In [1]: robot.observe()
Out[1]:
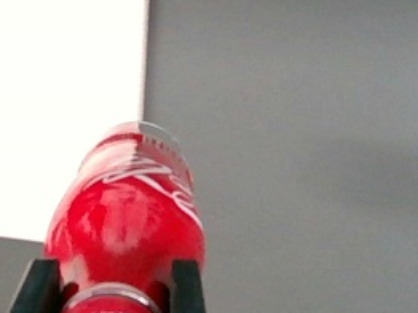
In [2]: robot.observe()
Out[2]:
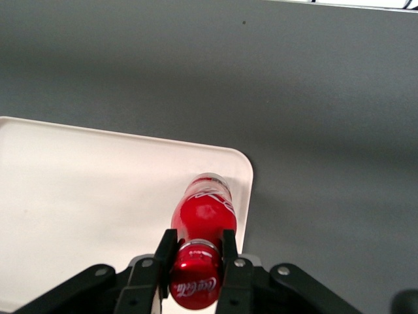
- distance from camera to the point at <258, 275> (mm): 106
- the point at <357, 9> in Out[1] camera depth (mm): 505
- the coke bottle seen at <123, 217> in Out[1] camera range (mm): 158
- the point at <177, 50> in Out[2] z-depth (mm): 336
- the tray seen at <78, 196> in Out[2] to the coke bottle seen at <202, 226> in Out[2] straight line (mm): 265
